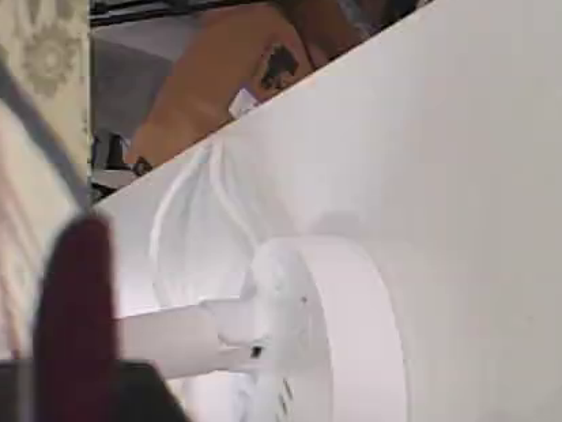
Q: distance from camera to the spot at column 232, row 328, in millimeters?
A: Approximately 601 mm.
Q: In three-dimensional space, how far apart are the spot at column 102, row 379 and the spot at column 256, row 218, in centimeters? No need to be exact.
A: It comes to 61 cm.
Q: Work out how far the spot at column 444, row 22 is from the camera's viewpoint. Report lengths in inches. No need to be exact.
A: The spot at column 444, row 22 sits about 21 in away.
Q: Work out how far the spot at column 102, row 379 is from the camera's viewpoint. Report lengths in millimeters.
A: Looks like 107 mm.
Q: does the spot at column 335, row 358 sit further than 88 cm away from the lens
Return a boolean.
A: false
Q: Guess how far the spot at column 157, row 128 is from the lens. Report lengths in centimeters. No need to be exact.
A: Looks like 260 cm.
